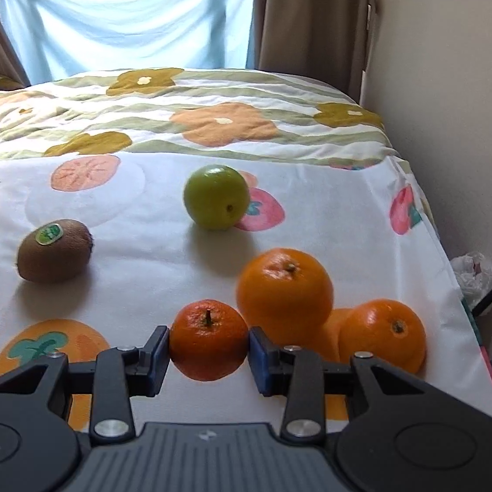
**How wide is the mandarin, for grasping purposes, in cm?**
3.1

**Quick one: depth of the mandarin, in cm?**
11.9

